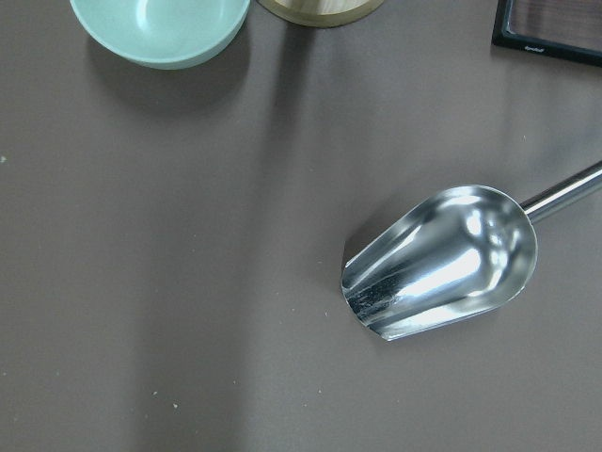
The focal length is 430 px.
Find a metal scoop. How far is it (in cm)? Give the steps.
Location: (442, 265)
Endpoints: (458, 186), (498, 306)
Apparent size = sqrt((498 - 458)^2 + (306 - 186)^2) = 126 px
True size ≈ 9.5 cm
Distance from the camera = focal length * true size / apparent size = 430 * 9.5 / 126 = 32.4 cm
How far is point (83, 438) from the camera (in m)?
0.351
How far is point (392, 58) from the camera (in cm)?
36.6
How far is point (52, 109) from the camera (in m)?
0.359
